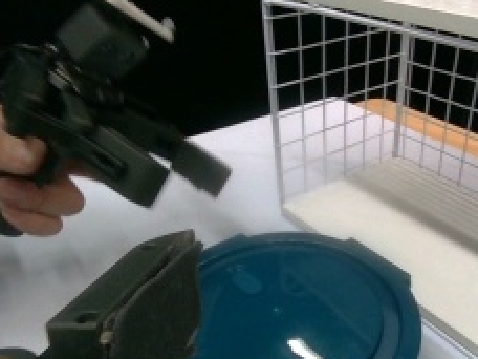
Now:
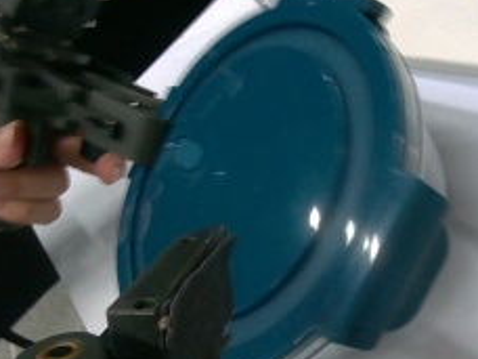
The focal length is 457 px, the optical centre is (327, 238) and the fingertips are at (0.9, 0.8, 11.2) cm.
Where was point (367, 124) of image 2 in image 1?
[394, 338]
